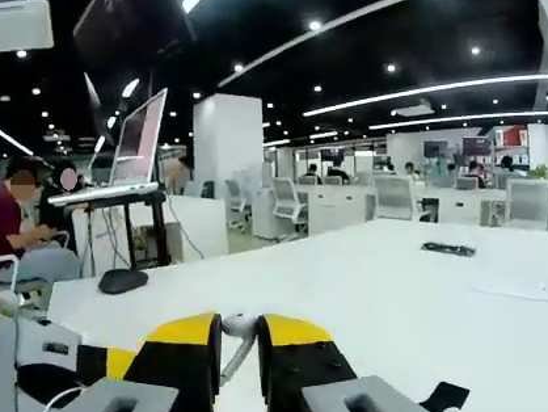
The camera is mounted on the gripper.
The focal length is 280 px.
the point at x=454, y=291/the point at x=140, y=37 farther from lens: The point at x=140, y=37
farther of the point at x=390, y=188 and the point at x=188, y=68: The point at x=188, y=68
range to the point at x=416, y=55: 3.25 metres
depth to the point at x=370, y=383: 0.06 metres
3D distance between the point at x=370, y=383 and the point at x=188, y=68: 4.65 metres
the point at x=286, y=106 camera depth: 5.18 metres
